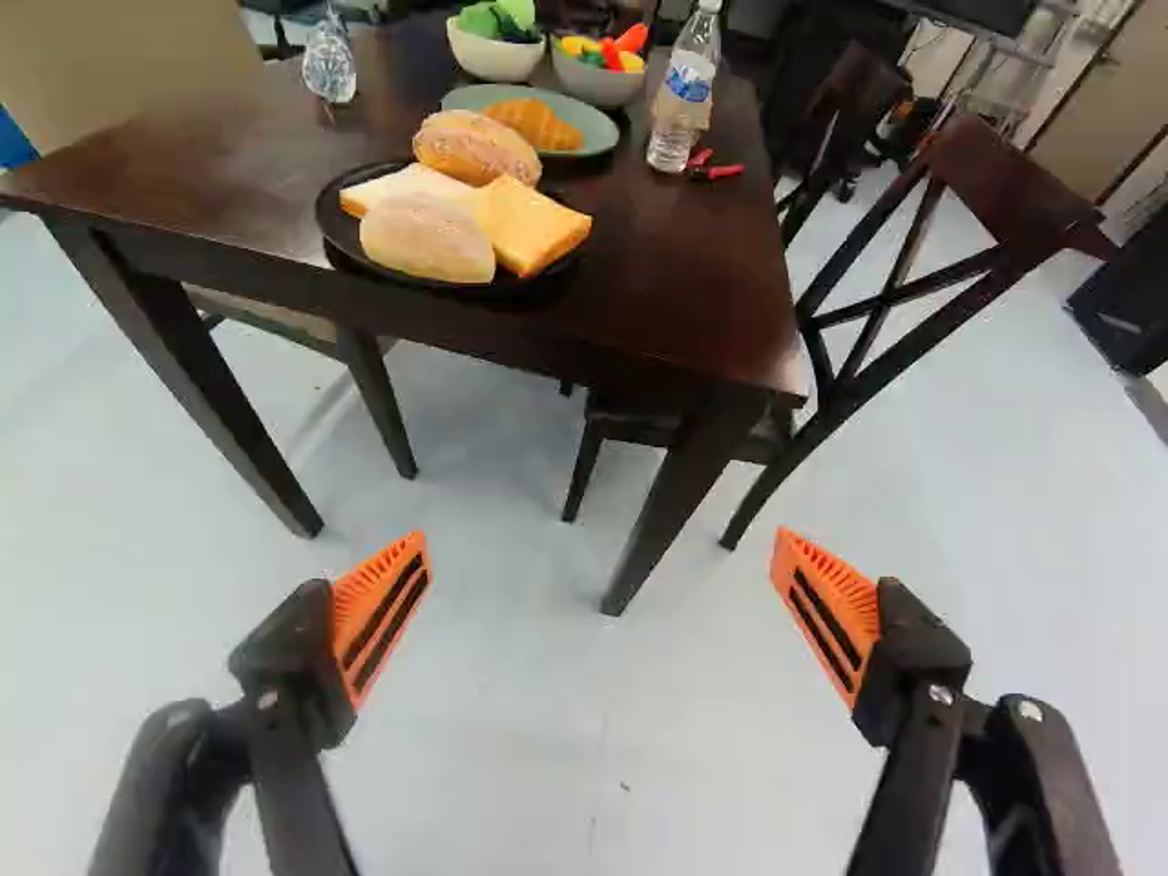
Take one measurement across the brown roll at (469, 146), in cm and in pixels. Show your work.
Physical size: about 12.8 cm
Edges: (422, 125), (539, 177)
Size in the image = sqrt((539 - 422)^2 + (177 - 125)^2) = 128 px
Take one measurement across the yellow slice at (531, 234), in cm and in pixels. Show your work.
Physical size: about 9.1 cm
Edges: (479, 206), (566, 253)
Size in the image = sqrt((566 - 479)^2 + (253 - 206)^2) = 99 px
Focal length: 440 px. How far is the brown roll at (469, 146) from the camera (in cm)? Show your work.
Distance from the camera = focal length * physical size / size in the image = 440 * 12.8 / 128 = 44.0 cm
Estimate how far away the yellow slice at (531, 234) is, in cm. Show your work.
Distance from the camera = focal length * physical size / size in the image = 440 * 9.1 / 99 = 40.4 cm
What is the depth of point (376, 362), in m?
0.782
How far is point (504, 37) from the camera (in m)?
0.711
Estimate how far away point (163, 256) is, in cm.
39.3
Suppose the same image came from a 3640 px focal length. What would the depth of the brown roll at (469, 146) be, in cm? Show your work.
Distance from the camera = focal length * physical size / size in the image = 3640 * 12.8 / 128 = 364.0 cm
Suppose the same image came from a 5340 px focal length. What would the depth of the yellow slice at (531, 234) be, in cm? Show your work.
Distance from the camera = focal length * physical size / size in the image = 5340 * 9.1 / 99 = 490.8 cm
